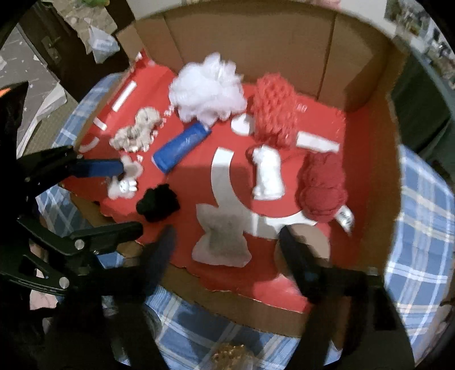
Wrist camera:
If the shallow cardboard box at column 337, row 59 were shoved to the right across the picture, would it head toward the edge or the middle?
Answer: the edge
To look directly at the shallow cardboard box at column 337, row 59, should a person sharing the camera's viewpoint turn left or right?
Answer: right
